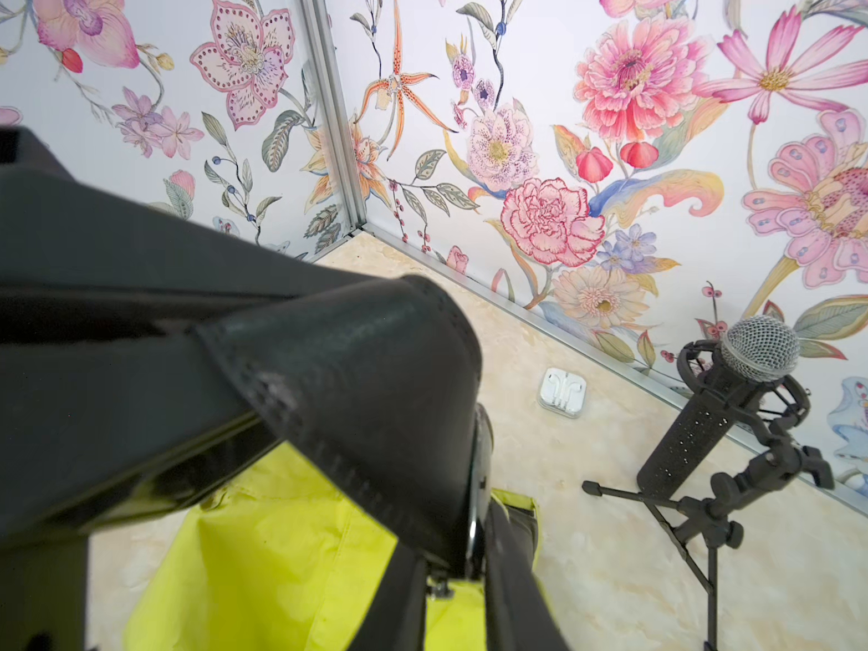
measured fingertip distance to the microphone located at [757, 350]: 31.4 cm
